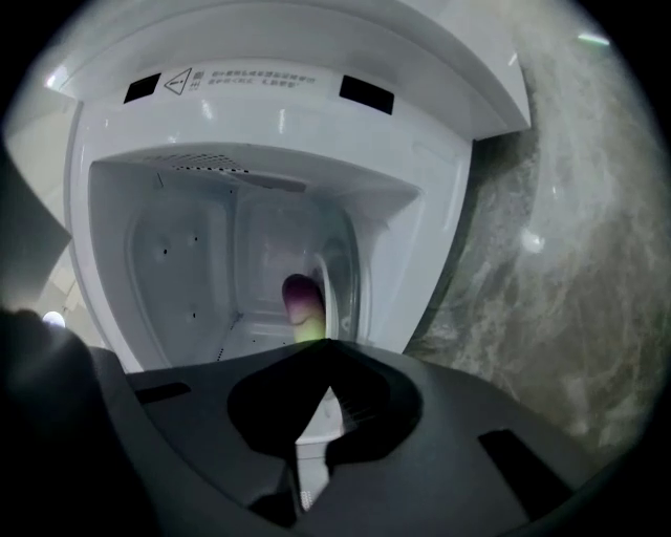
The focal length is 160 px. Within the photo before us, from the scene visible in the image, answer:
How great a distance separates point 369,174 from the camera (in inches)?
2.50

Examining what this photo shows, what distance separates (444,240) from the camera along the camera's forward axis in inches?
3.00

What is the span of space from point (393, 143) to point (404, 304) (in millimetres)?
83

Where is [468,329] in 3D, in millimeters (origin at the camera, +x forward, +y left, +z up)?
(76, -81, -39)

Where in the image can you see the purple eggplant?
(300,300)

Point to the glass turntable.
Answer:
(341, 278)

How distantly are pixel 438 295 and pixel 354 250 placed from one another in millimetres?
73

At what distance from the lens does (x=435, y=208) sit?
0.069 m

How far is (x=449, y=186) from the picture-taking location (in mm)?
65

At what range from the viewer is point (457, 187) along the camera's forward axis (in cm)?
6.6

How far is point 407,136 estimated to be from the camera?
0.053 m

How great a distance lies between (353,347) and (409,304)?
44 millimetres

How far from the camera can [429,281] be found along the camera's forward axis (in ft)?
0.274

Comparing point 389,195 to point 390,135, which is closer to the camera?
point 390,135

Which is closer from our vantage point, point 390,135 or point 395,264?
point 390,135

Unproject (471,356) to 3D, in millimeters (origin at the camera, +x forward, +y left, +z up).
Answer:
(70, -82, -54)

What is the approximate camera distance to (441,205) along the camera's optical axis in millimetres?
68

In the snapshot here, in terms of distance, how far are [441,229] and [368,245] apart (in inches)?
1.92
